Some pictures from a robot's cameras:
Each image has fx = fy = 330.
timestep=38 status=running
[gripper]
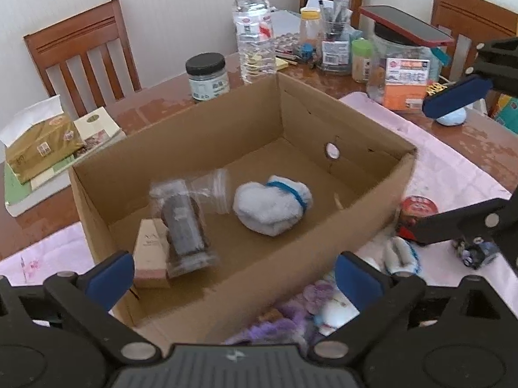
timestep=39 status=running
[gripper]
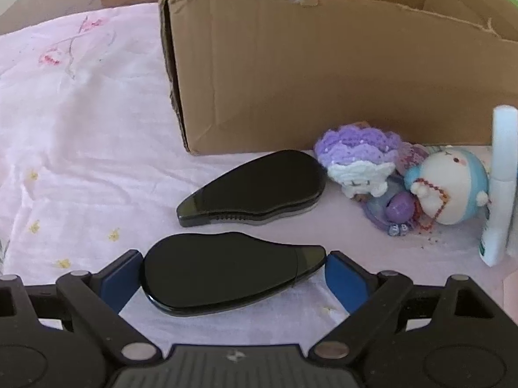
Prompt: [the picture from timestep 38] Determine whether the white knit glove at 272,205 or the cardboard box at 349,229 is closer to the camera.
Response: the cardboard box

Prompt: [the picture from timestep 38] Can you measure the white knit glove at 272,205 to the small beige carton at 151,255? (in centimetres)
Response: 13.6 cm

